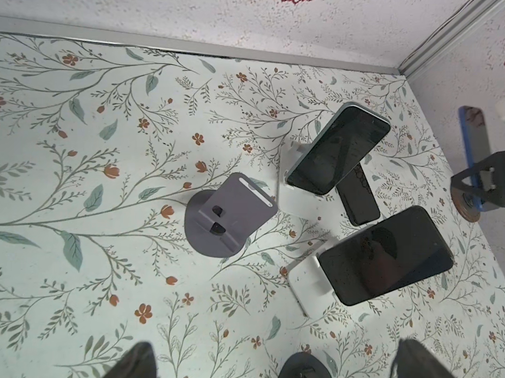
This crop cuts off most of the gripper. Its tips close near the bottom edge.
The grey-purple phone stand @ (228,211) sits 25 cm from the gripper's fingertips.
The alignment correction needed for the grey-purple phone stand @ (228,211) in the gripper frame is 5 cm left and 9 cm down.
